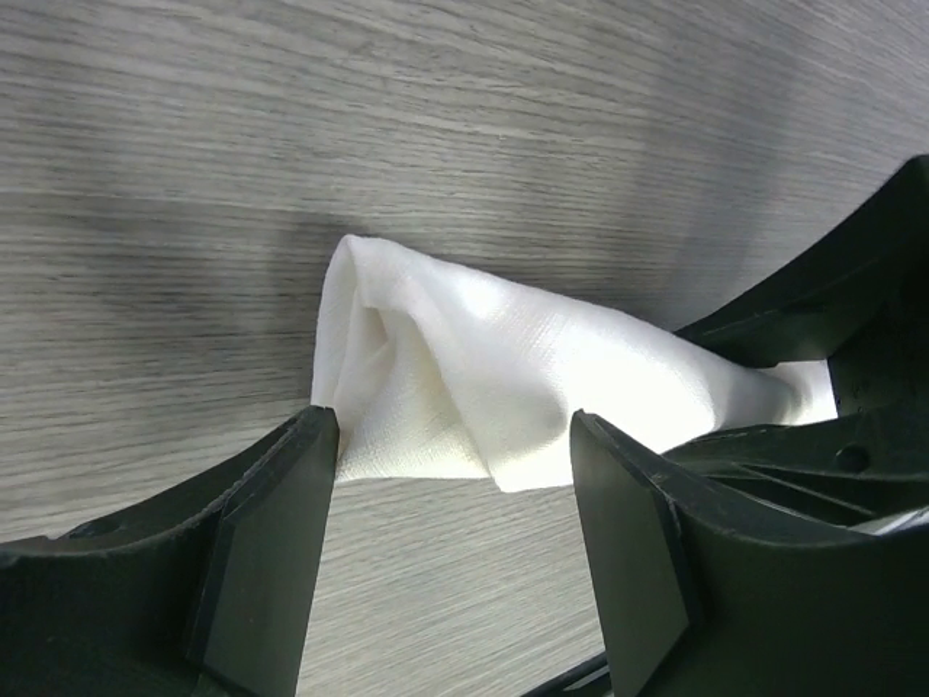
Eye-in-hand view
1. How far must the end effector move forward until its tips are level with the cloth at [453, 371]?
0.008m
